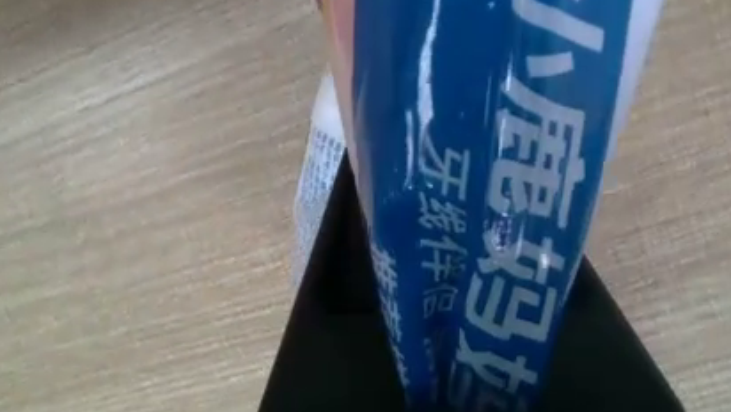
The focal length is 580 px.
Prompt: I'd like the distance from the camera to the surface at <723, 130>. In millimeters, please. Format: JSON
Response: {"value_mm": 173}

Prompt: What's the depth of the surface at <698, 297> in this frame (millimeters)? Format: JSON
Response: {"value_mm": 186}

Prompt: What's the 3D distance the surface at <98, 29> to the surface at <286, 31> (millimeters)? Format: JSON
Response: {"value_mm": 61}

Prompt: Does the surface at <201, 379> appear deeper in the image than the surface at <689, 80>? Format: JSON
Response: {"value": true}

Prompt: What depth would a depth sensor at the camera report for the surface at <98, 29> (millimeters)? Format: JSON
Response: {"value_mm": 183}

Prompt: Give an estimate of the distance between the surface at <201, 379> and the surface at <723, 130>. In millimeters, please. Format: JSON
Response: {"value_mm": 189}

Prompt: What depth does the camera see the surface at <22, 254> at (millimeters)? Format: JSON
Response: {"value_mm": 205}

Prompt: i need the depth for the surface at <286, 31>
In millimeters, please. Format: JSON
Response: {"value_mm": 177}

